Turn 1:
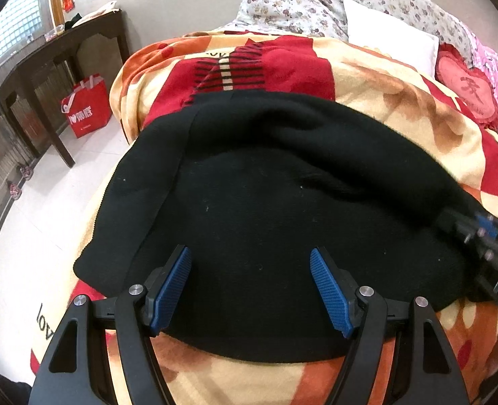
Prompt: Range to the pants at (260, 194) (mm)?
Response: 142 millimeters.

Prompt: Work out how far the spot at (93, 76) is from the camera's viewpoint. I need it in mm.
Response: 1020 millimeters.

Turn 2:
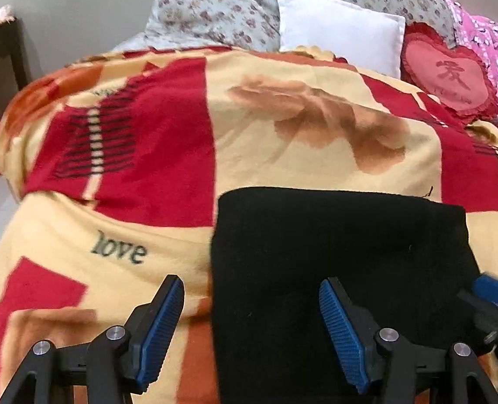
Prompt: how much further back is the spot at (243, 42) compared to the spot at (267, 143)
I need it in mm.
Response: 430 millimeters.

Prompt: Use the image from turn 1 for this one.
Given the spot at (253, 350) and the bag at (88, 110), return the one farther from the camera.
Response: The bag at (88, 110).

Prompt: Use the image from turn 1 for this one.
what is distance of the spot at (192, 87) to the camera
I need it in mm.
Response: 222 millimeters.

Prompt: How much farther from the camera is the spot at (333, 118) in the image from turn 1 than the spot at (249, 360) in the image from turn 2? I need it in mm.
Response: 21 millimeters.

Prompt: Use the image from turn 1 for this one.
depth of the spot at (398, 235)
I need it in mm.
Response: 123 millimeters.

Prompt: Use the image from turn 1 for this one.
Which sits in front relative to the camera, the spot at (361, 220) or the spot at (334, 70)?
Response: The spot at (361, 220).

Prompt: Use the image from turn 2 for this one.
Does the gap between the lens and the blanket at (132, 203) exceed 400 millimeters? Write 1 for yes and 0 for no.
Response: 0

